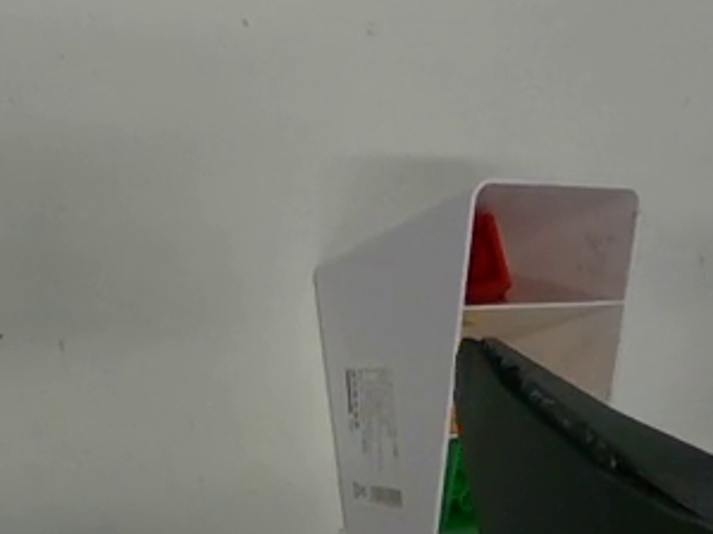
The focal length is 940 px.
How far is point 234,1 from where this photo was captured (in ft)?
1.642

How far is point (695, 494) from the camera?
0.090 metres

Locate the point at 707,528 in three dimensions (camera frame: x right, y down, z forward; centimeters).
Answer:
(2.8, 2.1, 8.0)

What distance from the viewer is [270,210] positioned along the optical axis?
482 millimetres

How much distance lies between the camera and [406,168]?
53.7 centimetres

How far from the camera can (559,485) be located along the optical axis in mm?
109

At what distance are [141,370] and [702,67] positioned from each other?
0.486 meters

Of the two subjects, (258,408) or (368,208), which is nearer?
(258,408)

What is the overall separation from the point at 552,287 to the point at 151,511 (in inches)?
8.62

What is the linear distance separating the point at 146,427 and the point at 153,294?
0.063 meters

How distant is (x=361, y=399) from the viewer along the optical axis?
0.449 m

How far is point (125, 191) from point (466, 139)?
220 millimetres

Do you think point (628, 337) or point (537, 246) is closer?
point (537, 246)

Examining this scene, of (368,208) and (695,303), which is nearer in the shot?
(368,208)

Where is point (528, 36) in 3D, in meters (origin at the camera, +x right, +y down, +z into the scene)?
(0.109, -0.149, 0.616)

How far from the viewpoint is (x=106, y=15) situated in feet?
1.497

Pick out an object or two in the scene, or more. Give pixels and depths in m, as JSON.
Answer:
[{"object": "tray", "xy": [389, 401], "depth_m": 0.429}]

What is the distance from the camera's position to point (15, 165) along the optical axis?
0.413 metres
